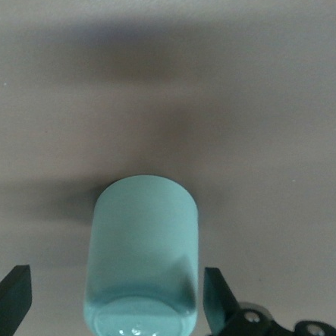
(1) Homework: given the wrist camera view, must the robot's hand move up or down to point directly at the mint cup at x=141, y=260?
(A) up
(B) down
Solution: A
(2) What distance separates the mint cup at x=141, y=260 from the camera?
(A) 3.8cm
(B) 2.0cm
(C) 14.2cm
(D) 7.3cm
Solution: C
(3) How far does the mint cup at x=141, y=260 sit to either side of the jaws?
Solution: right: 1.1cm
